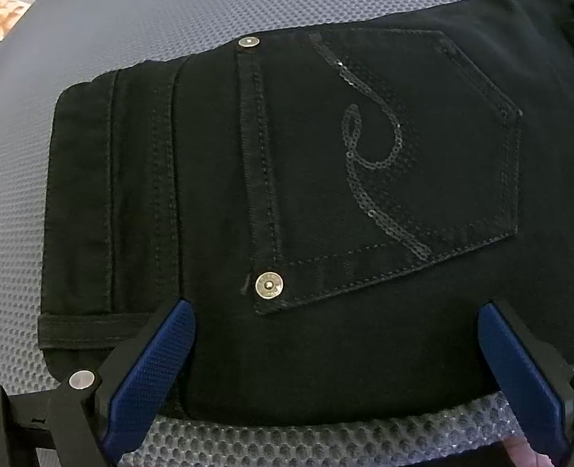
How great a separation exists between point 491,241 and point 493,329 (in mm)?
43

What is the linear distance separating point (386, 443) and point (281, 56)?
16.2 centimetres

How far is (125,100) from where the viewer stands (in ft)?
0.49

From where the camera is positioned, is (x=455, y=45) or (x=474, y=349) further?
(x=455, y=45)

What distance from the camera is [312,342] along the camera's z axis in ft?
0.40

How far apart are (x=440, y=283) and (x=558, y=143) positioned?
9.0 centimetres

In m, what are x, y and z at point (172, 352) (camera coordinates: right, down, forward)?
(-0.033, 0.034, 0.102)

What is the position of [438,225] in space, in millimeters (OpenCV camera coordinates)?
(55, -2, 130)

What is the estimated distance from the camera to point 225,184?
0.14 m

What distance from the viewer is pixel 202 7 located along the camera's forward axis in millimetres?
271

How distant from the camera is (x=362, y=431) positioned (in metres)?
0.12

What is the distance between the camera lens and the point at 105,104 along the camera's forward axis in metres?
0.15

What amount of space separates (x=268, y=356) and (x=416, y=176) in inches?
3.36

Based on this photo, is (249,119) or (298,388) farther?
(249,119)

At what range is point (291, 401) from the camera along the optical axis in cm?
11.5

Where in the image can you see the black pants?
[395, 172]

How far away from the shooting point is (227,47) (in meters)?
0.16

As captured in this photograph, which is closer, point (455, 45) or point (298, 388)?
point (298, 388)
